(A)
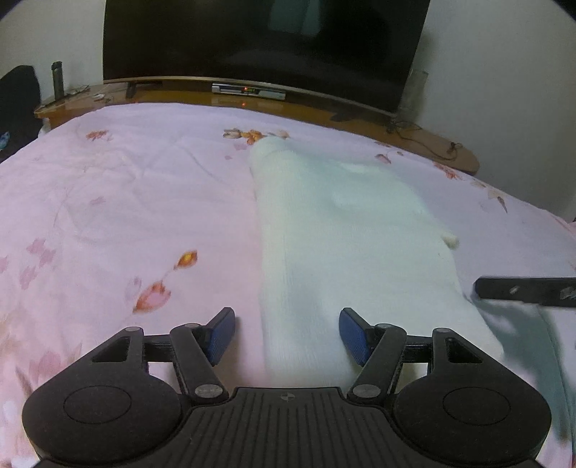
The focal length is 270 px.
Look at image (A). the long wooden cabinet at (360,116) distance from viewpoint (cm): 88.7
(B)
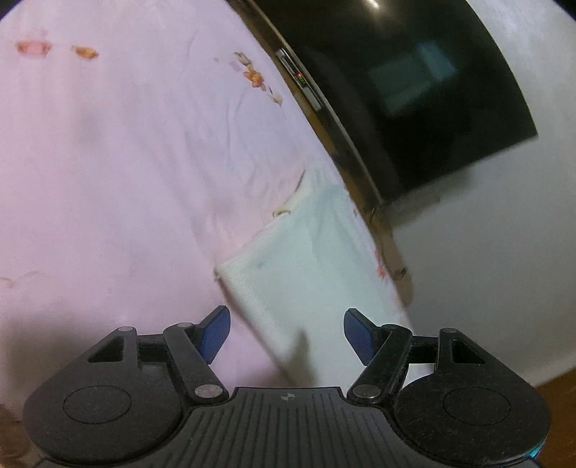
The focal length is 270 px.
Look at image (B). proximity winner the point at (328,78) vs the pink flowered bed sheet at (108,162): pink flowered bed sheet at (108,162)
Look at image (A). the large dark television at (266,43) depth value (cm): 70.2
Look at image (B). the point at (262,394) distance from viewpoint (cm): 6.2
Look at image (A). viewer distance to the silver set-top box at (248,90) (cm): 83.7
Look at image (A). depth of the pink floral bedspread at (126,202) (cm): 23.5
